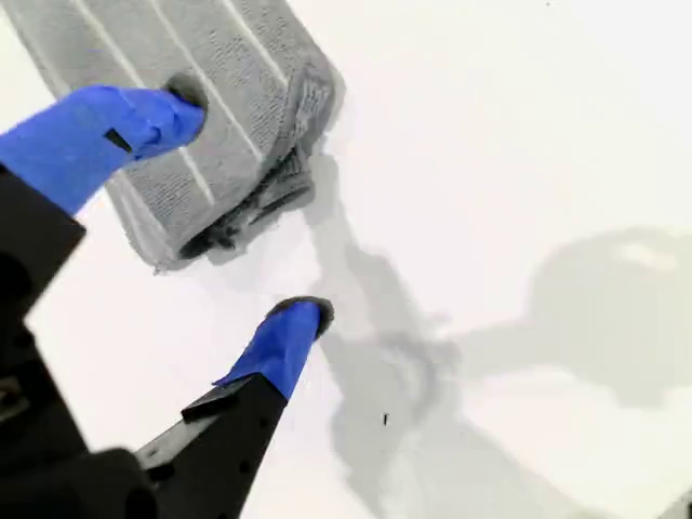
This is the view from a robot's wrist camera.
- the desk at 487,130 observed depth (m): 0.165
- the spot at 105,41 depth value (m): 0.203
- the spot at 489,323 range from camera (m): 0.179
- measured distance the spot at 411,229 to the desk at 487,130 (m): 0.044
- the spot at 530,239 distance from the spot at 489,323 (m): 0.034
